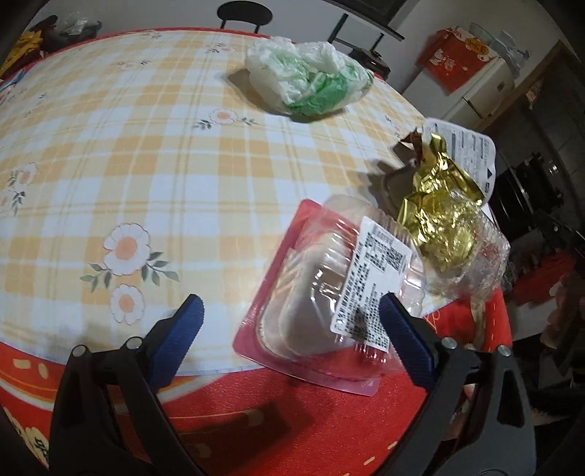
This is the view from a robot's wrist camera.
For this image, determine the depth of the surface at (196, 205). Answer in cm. 15.8 cm.
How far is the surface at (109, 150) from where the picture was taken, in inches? 5.7 in.
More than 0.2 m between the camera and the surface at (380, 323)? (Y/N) N.
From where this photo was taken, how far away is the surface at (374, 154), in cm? 28.1 cm.
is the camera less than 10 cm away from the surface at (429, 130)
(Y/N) N.
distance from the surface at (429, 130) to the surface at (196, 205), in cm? 23.1 cm.
